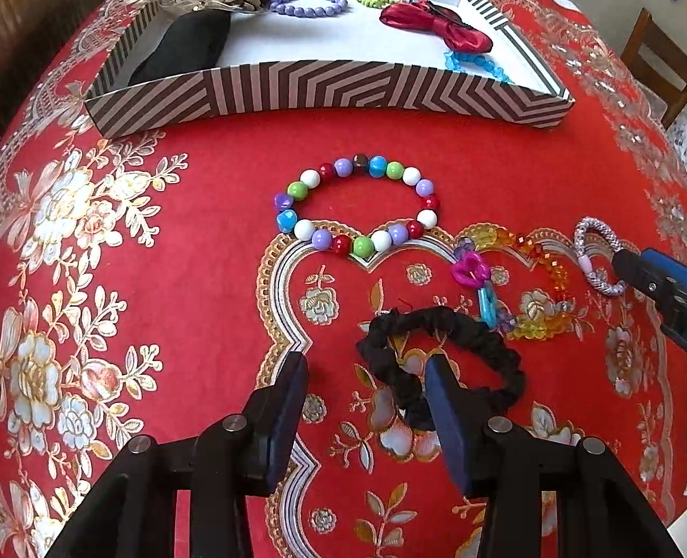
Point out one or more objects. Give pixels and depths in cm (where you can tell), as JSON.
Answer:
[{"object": "striped box", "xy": [315, 91], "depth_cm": 16.2}, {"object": "multicolour bead bracelet", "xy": [359, 205]}, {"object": "black scrunchie", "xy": [481, 341], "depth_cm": 13.3}, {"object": "orange-yellow crystal bracelet", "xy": [555, 277]}, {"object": "purple bead bracelet", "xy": [308, 3]}]

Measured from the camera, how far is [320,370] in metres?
0.13

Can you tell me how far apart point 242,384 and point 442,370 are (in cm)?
7.9

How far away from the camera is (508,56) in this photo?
0.23 meters

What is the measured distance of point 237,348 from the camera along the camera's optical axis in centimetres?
13.0

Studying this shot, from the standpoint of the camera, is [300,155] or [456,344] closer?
[456,344]

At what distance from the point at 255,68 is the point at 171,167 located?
6.9 cm

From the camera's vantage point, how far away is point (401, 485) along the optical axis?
0.12 m

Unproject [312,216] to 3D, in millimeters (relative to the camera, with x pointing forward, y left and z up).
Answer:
(152, 15, 29)

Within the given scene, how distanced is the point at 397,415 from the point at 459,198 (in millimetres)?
116

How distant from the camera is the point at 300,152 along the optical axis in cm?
16.6

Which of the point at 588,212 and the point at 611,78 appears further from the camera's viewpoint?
the point at 611,78

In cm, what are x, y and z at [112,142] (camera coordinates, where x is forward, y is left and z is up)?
(15.8, 14.8, 8.6)

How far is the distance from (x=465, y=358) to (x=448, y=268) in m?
0.04

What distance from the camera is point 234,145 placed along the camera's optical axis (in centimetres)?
16.3

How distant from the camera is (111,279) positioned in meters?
0.13

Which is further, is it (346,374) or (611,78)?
(611,78)

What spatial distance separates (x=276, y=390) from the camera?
0.10m
